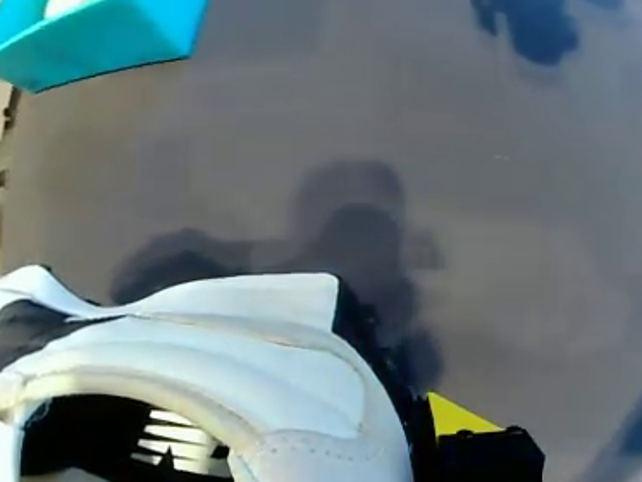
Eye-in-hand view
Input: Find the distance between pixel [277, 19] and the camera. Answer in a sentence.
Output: The image puts pixel [277, 19] at a depth of 34.2 centimeters.
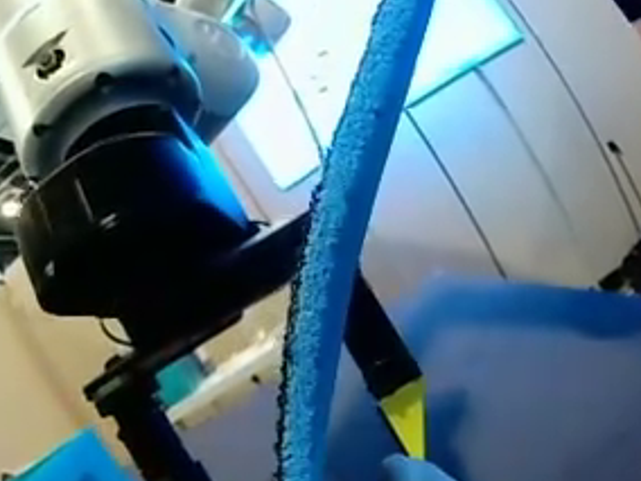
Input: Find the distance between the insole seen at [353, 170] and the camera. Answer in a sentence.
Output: The image puts the insole seen at [353, 170] at a depth of 7.3 centimeters.
